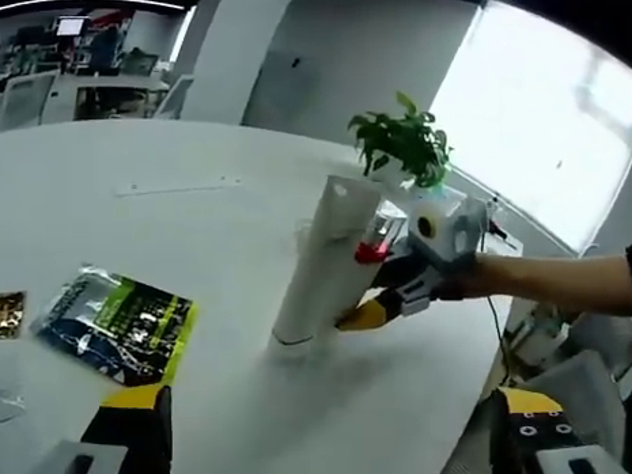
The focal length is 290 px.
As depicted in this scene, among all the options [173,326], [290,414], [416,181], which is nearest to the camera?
[290,414]

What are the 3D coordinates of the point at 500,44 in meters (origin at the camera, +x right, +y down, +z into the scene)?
(1.545, -1.742, 1.690)

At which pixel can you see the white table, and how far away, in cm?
(165,209), 41.3 cm

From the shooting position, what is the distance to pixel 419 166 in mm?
942

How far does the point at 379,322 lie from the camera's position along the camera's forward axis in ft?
0.89

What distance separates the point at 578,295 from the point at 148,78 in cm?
331.6

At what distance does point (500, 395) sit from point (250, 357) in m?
0.22

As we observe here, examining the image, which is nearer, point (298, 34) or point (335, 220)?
point (335, 220)

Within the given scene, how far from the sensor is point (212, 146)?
0.78 m

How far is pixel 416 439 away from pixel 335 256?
204 millimetres

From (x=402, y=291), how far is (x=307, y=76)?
10.838ft

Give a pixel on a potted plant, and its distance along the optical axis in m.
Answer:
(404, 144), 0.917 m

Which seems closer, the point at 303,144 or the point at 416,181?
the point at 416,181

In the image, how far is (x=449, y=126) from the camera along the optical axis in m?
2.18

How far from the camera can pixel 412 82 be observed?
90.01 inches

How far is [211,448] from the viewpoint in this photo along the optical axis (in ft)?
0.53

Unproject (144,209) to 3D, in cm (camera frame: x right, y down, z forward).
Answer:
(-26.8, -4.8, 39.3)

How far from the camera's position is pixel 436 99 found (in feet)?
7.19

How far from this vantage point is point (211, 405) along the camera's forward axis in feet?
0.64
